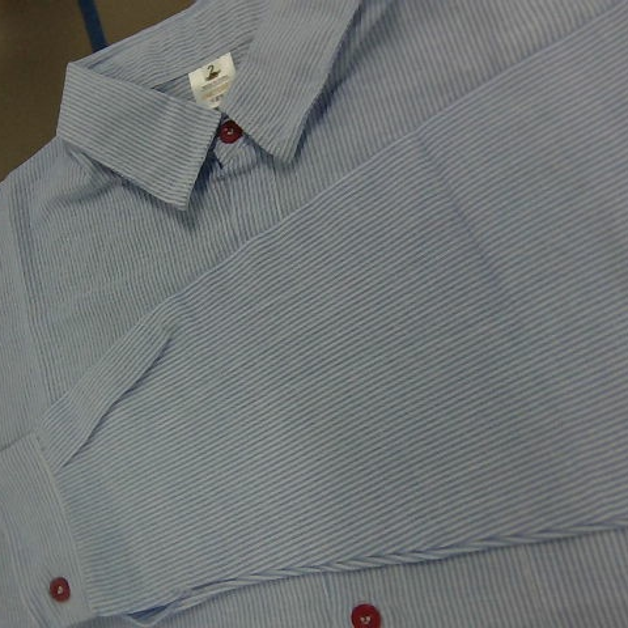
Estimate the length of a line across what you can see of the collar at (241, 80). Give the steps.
Real size ≈ 15.2 cm
Endpoints: (87, 153), (346, 32)
Apparent size = sqrt((346 - 87)^2 + (153 - 32)^2) = 286 px
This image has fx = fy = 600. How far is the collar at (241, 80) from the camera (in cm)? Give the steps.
Depth = focal length * real size / apparent size = 600 * 15.2 / 286 = 31.9 cm
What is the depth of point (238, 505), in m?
0.293
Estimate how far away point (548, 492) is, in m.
0.241
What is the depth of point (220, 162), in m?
0.312
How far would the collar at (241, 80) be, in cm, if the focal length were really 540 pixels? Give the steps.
Depth = focal length * real size / apparent size = 540 * 15.2 / 286 = 28.7 cm
